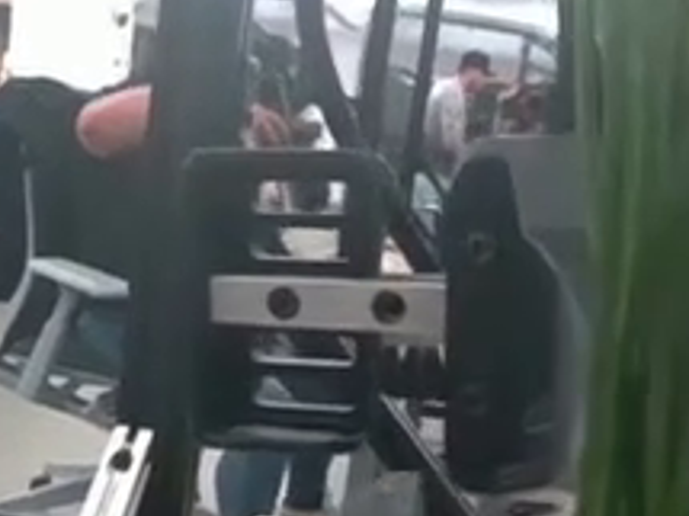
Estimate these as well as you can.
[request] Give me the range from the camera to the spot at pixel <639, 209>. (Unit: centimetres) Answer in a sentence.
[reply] It's roughly 10.2 centimetres from the lens.
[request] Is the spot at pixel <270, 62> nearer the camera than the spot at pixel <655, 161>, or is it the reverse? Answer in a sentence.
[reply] The spot at pixel <655, 161> is closest.
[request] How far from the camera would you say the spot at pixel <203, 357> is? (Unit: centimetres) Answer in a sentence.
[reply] The depth is 20.4 centimetres.
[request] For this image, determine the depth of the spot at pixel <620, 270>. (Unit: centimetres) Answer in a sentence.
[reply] The depth is 10.3 centimetres.
